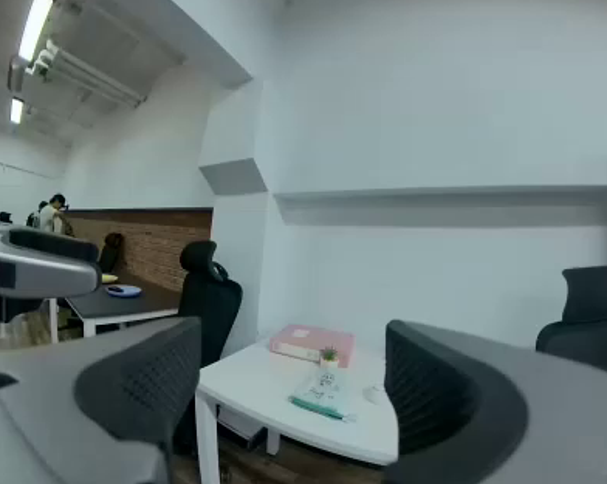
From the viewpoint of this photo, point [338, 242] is 120 centimetres away.
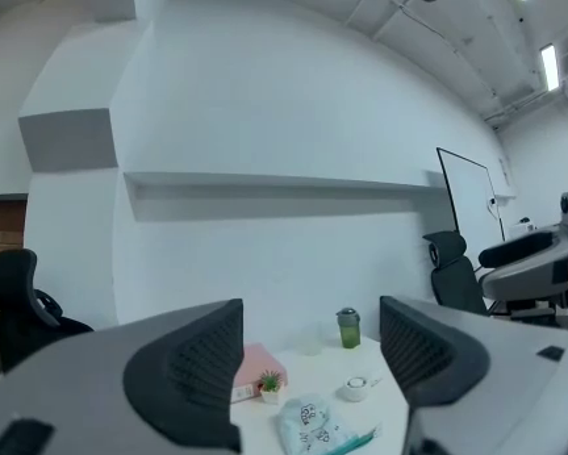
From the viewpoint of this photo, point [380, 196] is 116 centimetres away.
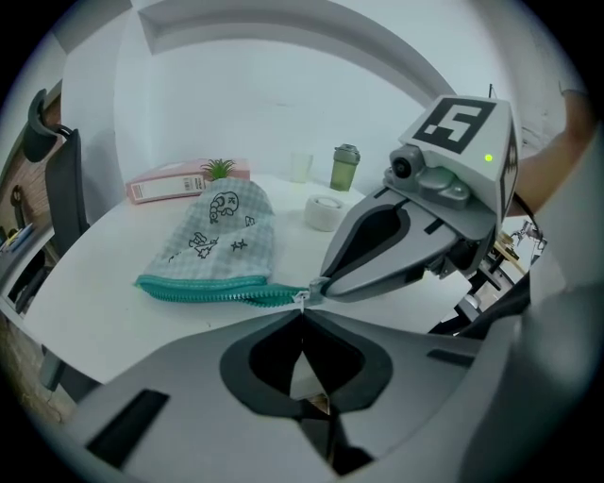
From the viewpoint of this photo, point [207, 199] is 16 centimetres away.
